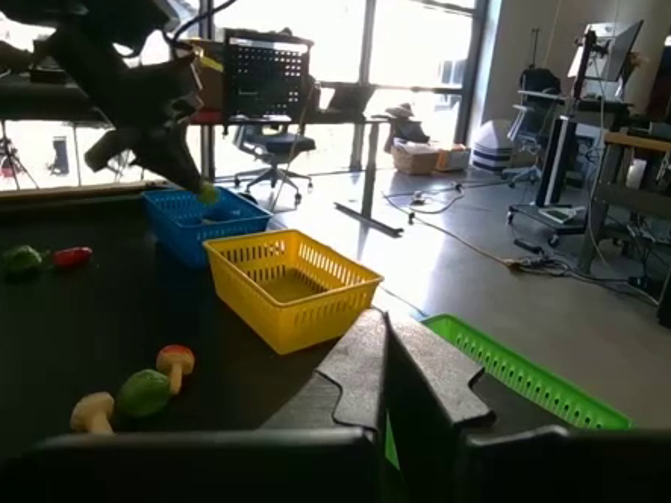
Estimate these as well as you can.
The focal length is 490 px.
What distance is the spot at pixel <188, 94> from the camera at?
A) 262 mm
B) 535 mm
B
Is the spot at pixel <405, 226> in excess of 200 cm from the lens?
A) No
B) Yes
B
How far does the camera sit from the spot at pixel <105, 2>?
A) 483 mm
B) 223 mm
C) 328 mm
A
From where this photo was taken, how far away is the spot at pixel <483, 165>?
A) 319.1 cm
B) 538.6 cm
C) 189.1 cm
B
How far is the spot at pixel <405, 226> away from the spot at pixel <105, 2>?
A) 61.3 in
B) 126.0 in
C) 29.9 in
B
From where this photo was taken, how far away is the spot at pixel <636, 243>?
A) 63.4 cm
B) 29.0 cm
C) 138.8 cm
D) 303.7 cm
D
